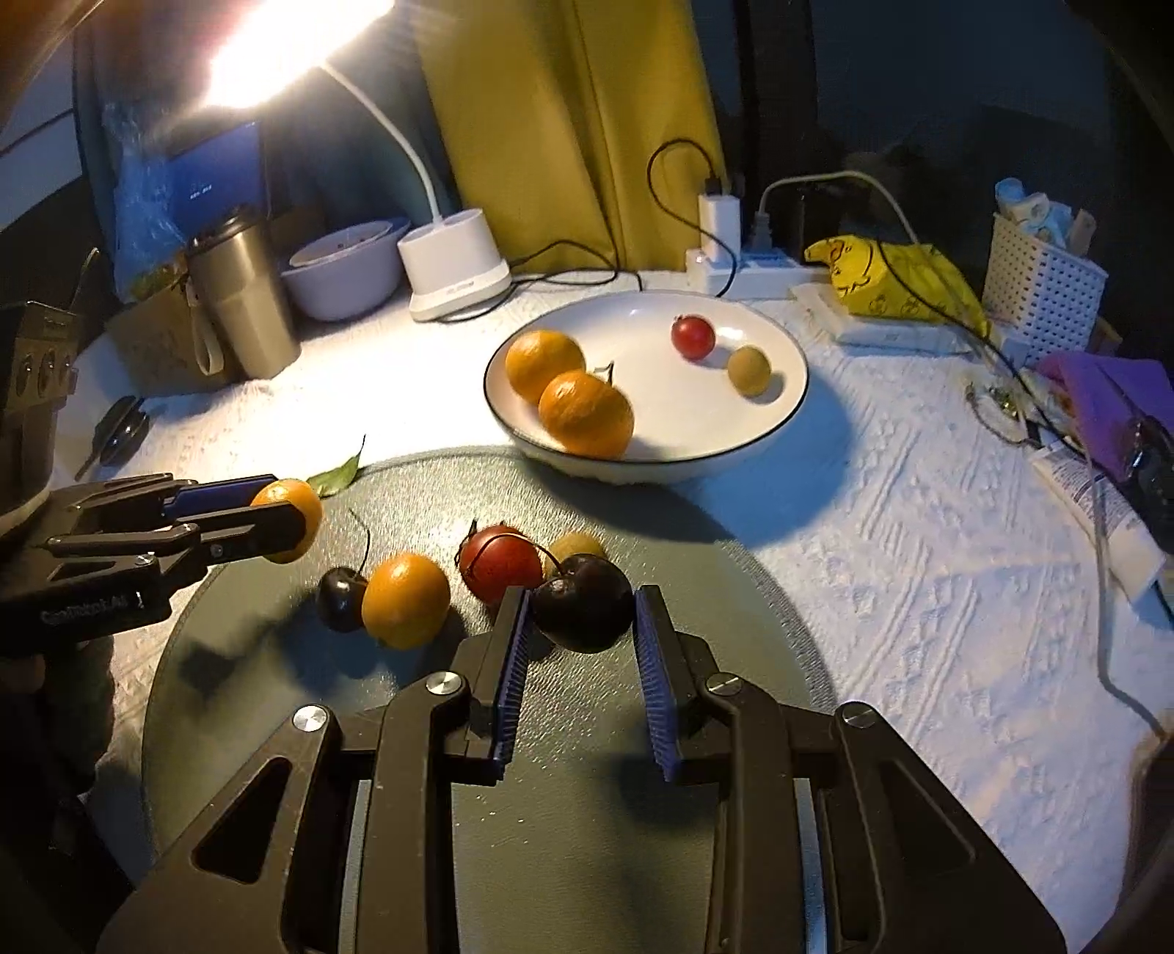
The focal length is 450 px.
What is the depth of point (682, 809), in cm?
10.9
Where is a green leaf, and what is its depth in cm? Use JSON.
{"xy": [340, 478], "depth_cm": 23.6}
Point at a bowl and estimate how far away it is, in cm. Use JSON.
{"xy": [695, 425], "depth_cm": 22.9}
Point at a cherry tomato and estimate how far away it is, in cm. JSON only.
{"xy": [695, 339], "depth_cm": 25.8}
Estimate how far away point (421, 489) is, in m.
0.224
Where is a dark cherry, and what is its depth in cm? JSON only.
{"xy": [585, 607], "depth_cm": 11.1}
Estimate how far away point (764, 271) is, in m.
0.328
